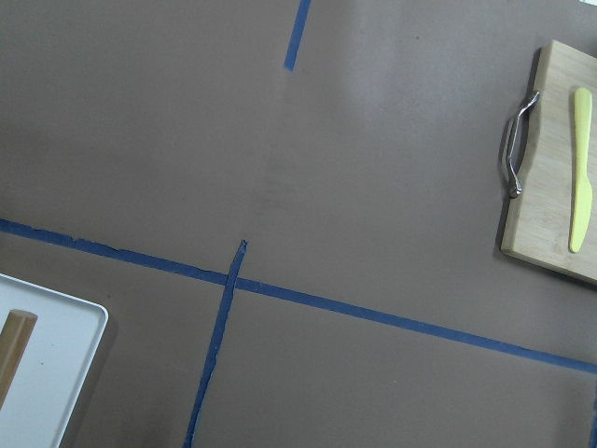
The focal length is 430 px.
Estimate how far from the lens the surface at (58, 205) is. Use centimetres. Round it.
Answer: Approximately 36 centimetres
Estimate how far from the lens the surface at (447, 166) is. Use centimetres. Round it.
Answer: Approximately 44 centimetres
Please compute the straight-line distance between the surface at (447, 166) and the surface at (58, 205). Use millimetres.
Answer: Approximately 359 millimetres
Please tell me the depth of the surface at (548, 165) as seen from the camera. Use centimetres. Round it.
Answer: Approximately 45 centimetres
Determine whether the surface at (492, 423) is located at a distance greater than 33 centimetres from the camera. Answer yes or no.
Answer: Yes
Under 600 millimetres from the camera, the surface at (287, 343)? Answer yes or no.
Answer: Yes
